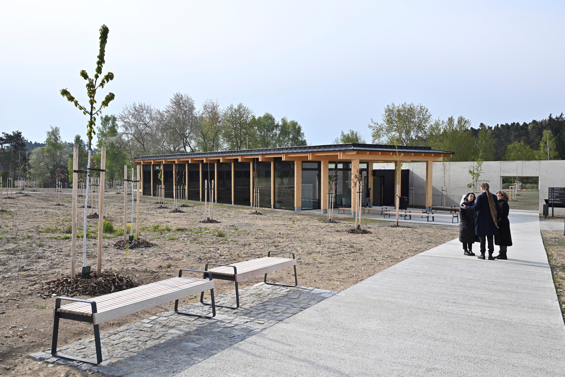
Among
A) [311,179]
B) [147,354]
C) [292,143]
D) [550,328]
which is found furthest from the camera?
[292,143]

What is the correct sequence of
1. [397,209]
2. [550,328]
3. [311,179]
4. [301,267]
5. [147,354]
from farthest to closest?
[311,179]
[397,209]
[301,267]
[550,328]
[147,354]

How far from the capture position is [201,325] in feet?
16.6

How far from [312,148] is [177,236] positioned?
36.1 ft

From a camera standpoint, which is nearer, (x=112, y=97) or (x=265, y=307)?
(x=265, y=307)

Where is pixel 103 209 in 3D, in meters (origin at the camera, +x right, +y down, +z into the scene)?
(-3.07, 0.35, 7.19)

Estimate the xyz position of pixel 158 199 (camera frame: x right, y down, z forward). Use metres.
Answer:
(-9.94, 0.89, 33.62)

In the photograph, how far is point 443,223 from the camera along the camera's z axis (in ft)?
60.3

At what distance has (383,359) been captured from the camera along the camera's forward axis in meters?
4.02

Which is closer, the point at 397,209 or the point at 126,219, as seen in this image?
the point at 126,219

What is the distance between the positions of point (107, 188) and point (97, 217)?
36.5 metres

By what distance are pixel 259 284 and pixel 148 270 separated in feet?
7.71

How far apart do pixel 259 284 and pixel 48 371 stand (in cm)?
382

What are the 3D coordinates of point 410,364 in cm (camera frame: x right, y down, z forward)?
(120, 164, 392)

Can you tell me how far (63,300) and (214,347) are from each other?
313cm

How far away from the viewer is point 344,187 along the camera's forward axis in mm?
24953

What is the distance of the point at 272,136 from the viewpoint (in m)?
66.6

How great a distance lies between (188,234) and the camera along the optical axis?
1358 cm

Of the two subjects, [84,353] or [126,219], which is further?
[126,219]

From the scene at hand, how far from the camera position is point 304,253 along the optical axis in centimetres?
1033

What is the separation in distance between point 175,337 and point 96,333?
916mm

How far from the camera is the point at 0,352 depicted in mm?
4250

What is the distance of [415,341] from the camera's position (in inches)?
177
